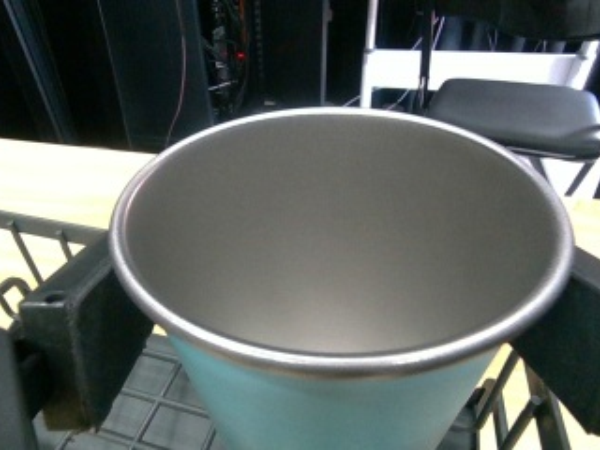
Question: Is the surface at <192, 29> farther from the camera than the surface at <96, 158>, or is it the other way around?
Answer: The surface at <192, 29> lies farther out.

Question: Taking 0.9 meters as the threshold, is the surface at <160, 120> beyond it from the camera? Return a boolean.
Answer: True

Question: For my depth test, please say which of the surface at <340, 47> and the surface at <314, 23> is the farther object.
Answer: The surface at <340, 47> is deeper.

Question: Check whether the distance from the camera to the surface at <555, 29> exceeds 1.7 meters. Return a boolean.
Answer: False

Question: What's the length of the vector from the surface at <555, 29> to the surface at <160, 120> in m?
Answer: Just about 1.16 meters.

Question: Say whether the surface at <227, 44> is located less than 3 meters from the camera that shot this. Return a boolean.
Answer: True

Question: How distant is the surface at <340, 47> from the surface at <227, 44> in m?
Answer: That's roughly 0.49 meters.

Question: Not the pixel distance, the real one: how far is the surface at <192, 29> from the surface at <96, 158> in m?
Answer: roughly 0.98 meters

